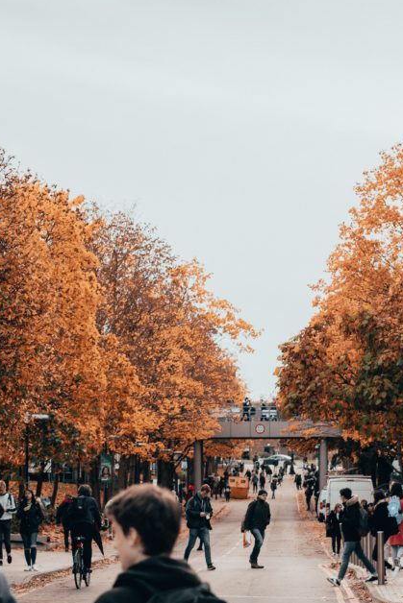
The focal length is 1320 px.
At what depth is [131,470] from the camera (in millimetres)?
67827

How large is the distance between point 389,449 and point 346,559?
2901cm

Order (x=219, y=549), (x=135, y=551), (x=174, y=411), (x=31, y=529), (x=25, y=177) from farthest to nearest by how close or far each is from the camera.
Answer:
(x=174, y=411) → (x=219, y=549) → (x=25, y=177) → (x=31, y=529) → (x=135, y=551)

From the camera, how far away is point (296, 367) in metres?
40.1

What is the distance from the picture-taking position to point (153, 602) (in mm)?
3718

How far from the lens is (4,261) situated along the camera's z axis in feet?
82.7

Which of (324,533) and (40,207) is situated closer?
(40,207)

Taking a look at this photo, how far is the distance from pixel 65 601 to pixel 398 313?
1654 centimetres

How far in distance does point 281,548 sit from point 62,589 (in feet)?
61.5

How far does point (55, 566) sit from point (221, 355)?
36.3m

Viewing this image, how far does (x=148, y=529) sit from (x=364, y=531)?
1933 cm

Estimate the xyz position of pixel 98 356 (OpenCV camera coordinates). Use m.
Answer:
(-2.76, 1.48, 35.51)

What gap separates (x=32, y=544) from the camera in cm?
2622

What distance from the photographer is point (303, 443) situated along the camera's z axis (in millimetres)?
71793

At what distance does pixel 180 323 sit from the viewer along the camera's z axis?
51926 millimetres

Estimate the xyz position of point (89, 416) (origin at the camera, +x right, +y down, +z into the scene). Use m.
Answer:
(-3.14, 3.23, 37.24)

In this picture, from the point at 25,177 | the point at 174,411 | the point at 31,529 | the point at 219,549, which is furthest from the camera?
the point at 174,411

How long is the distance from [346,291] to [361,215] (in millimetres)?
2486

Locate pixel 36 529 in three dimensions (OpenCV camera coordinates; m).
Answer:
(-3.24, 4.47, 25.95)

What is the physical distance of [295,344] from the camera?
133ft

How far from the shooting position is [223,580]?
25027mm

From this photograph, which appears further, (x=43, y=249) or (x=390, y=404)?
(x=390, y=404)
